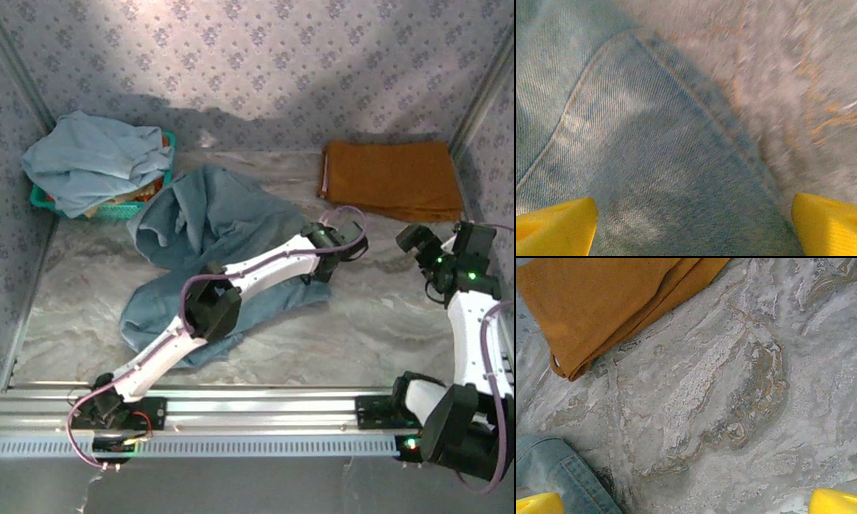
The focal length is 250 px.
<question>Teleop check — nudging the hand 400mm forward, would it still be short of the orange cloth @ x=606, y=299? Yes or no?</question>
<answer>No</answer>
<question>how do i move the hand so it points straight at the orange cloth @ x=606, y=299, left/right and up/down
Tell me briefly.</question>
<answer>It needs 96mm to the left and 63mm up.</answer>
